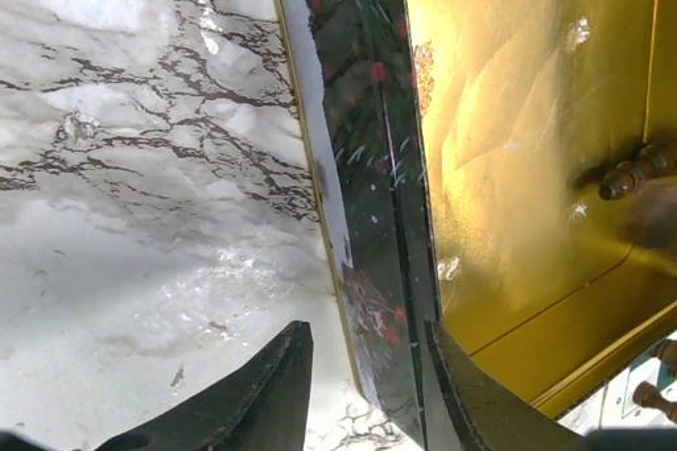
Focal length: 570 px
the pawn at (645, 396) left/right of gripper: right
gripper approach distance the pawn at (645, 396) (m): 0.086
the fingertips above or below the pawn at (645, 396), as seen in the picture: above
